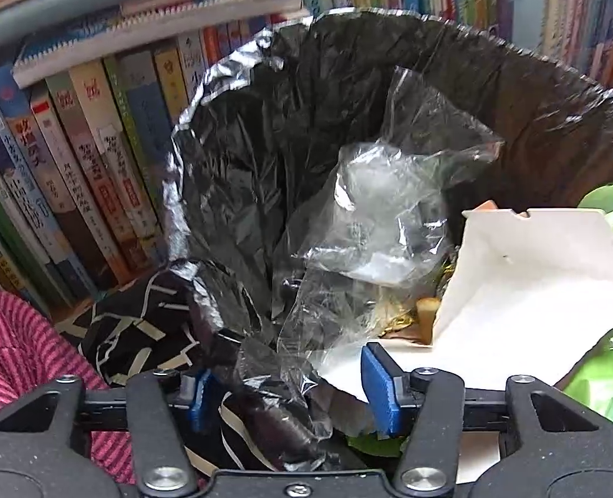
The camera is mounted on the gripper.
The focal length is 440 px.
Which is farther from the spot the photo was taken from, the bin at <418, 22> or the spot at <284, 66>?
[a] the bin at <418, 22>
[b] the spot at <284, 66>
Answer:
a
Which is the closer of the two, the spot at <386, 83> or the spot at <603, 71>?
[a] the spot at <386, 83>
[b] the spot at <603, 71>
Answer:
a
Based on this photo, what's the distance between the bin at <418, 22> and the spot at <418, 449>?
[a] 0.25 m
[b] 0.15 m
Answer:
a
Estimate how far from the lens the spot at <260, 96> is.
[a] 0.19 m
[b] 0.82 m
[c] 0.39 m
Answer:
a
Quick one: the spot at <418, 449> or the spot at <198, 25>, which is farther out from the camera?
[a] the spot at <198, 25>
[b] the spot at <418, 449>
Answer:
a
